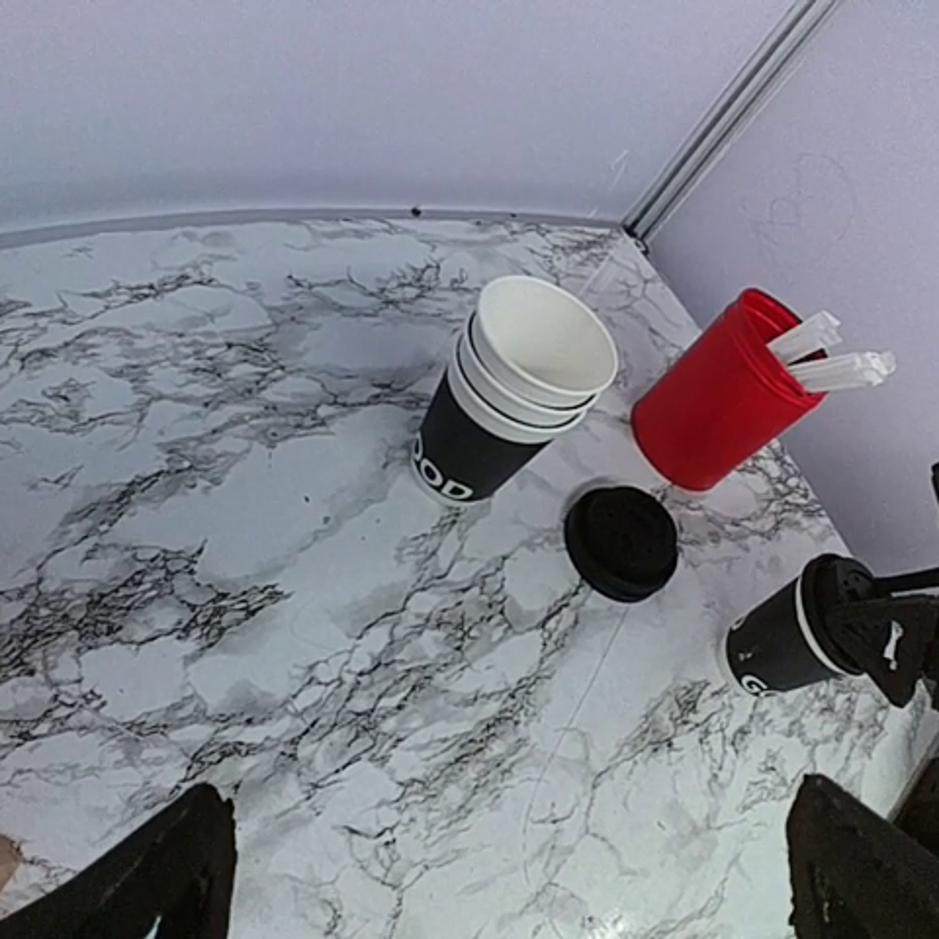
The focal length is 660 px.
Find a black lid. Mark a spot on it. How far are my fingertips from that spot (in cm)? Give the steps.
Where the fingertips would meet: pixel (509, 826), depth ~ 9.3 cm
Black lid: pixel (619, 533), depth ~ 46.4 cm
Forward = object depth - fingertip depth = 46.4 - 9.3 = 37.1 cm
Right of the fingertips ~ 8.2 cm
Down from the fingertips ~ -1.7 cm
Distance = sqrt(forward**2 + right**2 + down**2) = sqrt(37.1**2 + 8.2**2 + (-1.7)**2) = 38.0 cm
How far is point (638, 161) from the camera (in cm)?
73.7
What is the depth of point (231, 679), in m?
0.319
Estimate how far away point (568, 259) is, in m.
0.687
